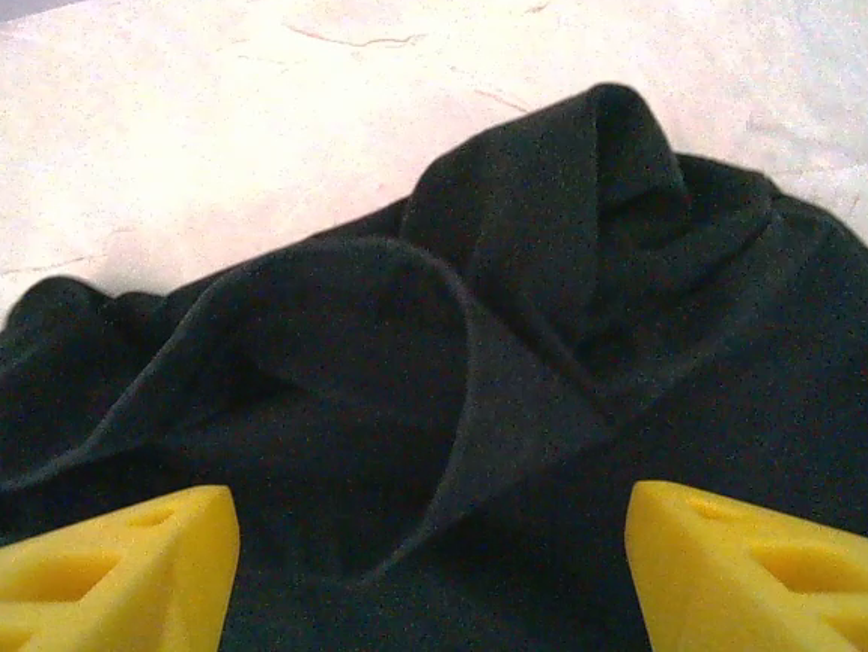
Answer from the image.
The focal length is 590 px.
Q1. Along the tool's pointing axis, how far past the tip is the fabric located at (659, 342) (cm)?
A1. 5.0

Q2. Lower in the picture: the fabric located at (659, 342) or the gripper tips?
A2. the gripper tips

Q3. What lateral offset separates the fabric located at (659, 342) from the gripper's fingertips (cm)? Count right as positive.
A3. 5.4

